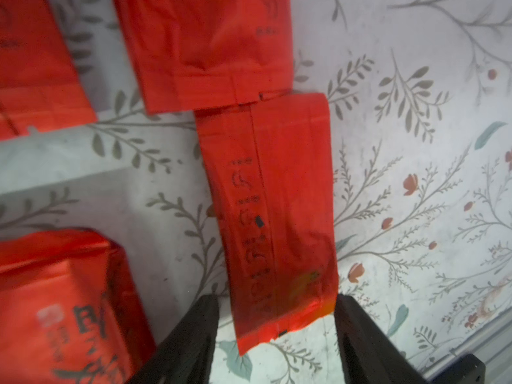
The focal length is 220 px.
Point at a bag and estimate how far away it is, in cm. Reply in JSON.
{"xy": [266, 141], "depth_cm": 8.1}
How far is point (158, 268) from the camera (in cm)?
8.8
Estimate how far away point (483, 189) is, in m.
0.152
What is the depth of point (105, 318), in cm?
6.9
